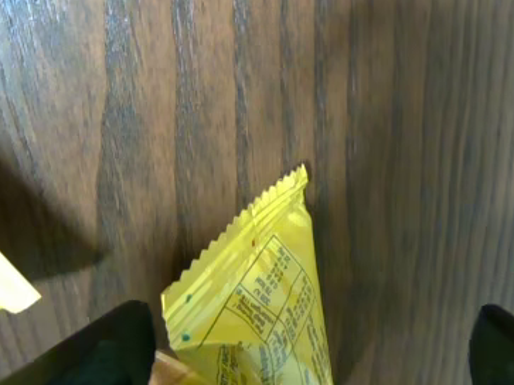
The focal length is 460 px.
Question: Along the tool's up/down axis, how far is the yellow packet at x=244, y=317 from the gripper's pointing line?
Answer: 0.9 cm up.

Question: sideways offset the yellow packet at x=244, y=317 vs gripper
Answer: 1.1 cm to the left.

